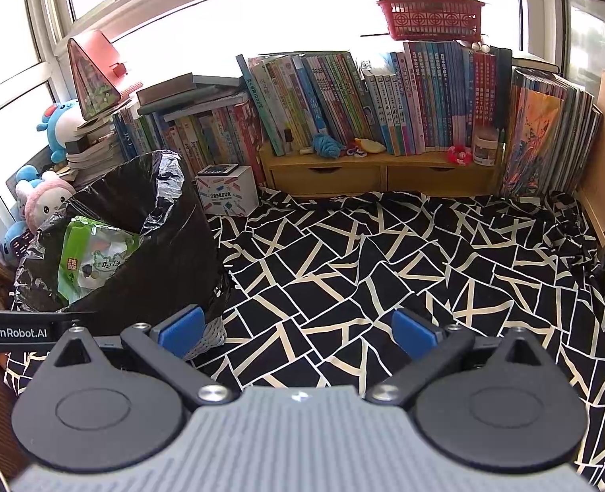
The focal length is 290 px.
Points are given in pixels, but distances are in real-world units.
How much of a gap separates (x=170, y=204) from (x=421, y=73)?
0.48 meters

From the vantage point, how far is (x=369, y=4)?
0.55 m

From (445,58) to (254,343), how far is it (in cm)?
58.1

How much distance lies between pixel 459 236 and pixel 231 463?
50.8cm

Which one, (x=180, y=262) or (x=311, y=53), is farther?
(x=311, y=53)

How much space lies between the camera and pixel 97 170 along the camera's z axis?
0.61 m

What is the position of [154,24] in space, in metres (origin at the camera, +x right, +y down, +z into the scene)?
(-0.442, -0.656, 0.619)

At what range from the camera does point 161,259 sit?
236mm

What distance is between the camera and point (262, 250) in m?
0.54

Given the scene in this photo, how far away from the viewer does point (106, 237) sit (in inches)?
14.53

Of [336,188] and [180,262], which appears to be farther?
[336,188]

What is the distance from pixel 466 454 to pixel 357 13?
82.6 cm

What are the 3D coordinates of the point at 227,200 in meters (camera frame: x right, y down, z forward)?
(-0.160, -0.097, 0.616)

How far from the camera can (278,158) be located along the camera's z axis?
2.030ft

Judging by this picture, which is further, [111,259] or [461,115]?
[461,115]

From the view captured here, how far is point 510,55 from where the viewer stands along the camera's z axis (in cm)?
35.2

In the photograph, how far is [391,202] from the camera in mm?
578

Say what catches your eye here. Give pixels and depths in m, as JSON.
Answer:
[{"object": "patterned cloth", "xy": [383, 270], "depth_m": 0.435}]
